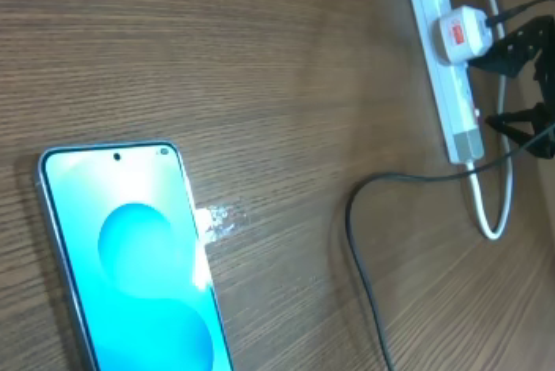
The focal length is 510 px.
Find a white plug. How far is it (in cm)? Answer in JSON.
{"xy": [465, 33], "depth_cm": 49.1}
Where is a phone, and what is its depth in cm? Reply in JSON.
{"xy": [115, 188], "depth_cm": 21.6}
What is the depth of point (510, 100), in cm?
75.2
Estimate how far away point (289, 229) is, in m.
0.315
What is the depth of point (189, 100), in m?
0.266
